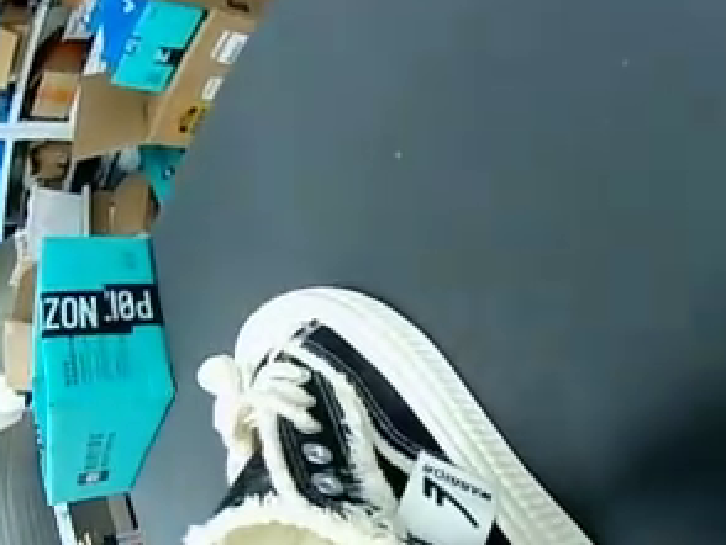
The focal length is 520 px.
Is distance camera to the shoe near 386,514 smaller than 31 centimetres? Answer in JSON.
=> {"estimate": true}
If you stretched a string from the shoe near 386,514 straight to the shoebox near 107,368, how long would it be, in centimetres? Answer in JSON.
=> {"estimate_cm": 44}
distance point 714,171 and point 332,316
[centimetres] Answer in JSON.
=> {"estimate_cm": 18}
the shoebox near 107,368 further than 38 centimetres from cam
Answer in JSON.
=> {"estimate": true}
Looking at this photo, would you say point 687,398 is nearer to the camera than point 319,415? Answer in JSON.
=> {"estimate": true}
